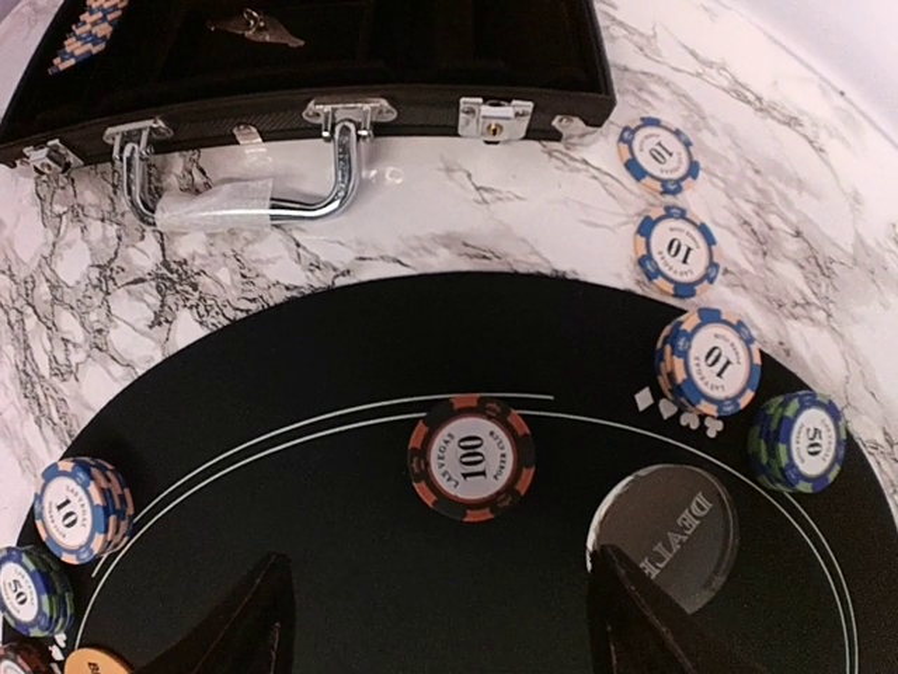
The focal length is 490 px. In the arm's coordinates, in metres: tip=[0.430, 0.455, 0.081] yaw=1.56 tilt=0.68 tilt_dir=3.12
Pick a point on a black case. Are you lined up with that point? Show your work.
Black case: pixel (418, 55)
Where the gripper would land if lowered straight down: (438, 527)
Gap right in the image ≈ -0.007 m
Gap up in the image ≈ 0.175 m
Image right, in the arm's axes = (cos(yaw), sin(yaw)) = (cos(1.56), sin(1.56)) = (0.011, 1.000)
Image up, in the arm's axes = (-sin(yaw), cos(yaw)) = (-1.000, 0.011)
Move = gap right · image right + gap up · image up = -0.007 · (0.011, 1.000) + 0.175 · (-1.000, 0.011) = (-0.175, -0.005) m
New position = tip + move = (0.430, 0.455) + (-0.175, -0.005) = (0.255, 0.450) m
Distance to move = √((-0.175)² + (-0.005)²) = 0.175 m
Lined up (within 0.02 m)? 0.175 ≥ 0.02, so no
